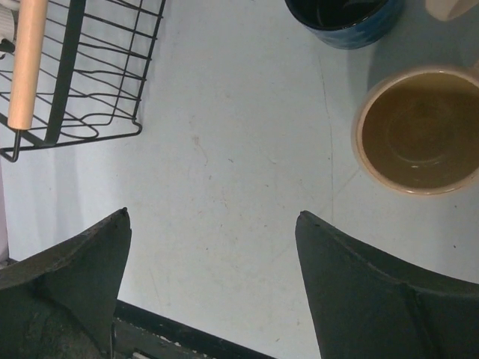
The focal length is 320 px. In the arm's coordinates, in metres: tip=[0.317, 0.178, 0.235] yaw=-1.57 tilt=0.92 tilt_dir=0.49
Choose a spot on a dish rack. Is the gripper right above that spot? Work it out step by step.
Dish rack: pixel (102, 31)
Spot straight below the gripper: (327, 174)
Gap right in the image ≈ -0.331 m
Gap up in the image ≈ 0.199 m
Image right, in the arm's axes = (cos(yaw), sin(yaw)) = (cos(-1.57), sin(-1.57)) = (0.001, -1.000)
Image up, in the arm's axes = (-sin(yaw), cos(yaw)) = (1.000, 0.001)
Move = gap right × image right + gap up × image up = -0.331 × (0.001, -1.000) + 0.199 × (1.000, 0.001) = (0.199, 0.331) m
Target = tip + move = (0.317, 0.178) + (0.199, 0.331) = (0.516, 0.509) m
Distance to move = √(0.199² + 0.331²) = 0.386 m
Lined up (within 0.02 m)? 0.386 ≥ 0.02, so no
